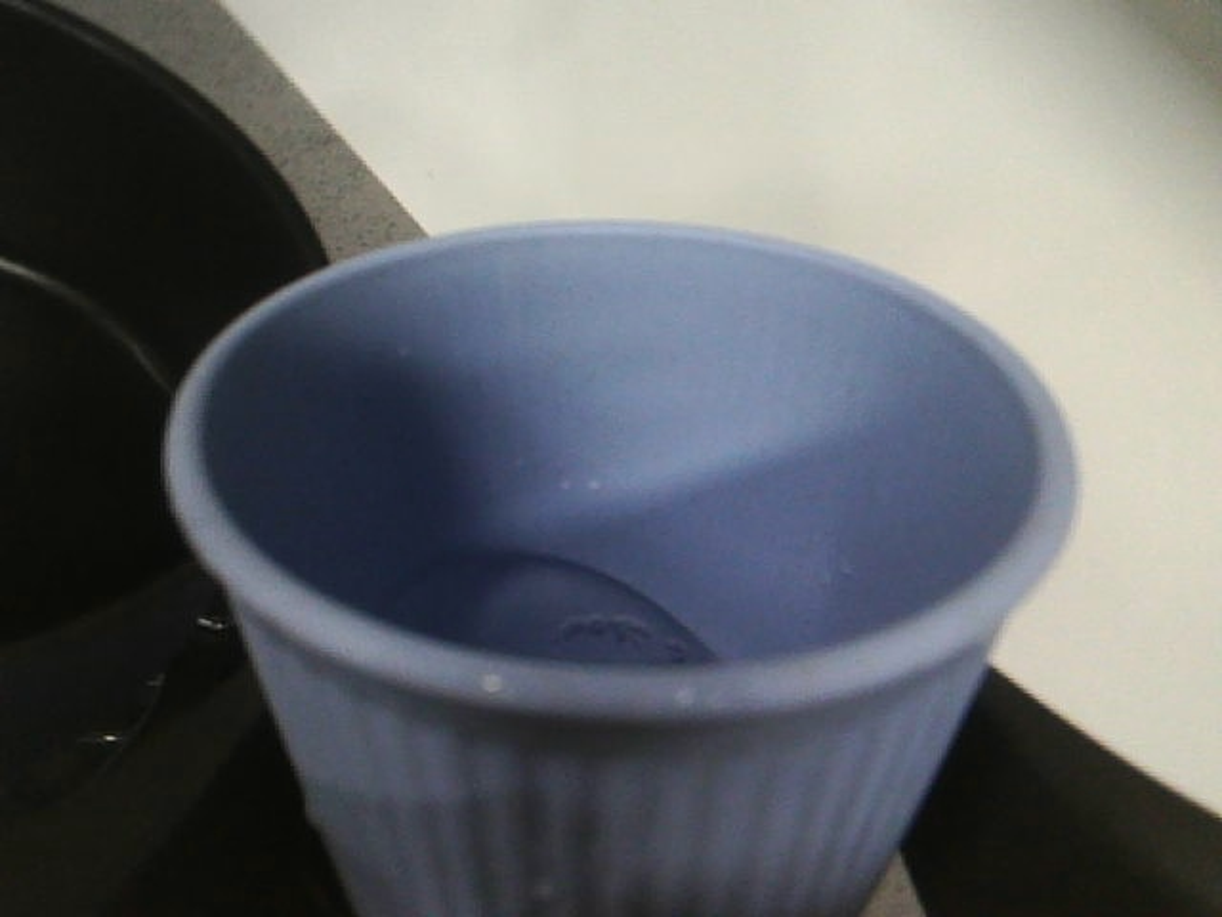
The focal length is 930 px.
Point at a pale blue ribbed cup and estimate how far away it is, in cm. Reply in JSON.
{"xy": [631, 499], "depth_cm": 13.6}
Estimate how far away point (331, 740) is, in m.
0.069
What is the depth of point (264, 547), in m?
0.092
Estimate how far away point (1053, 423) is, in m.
0.084
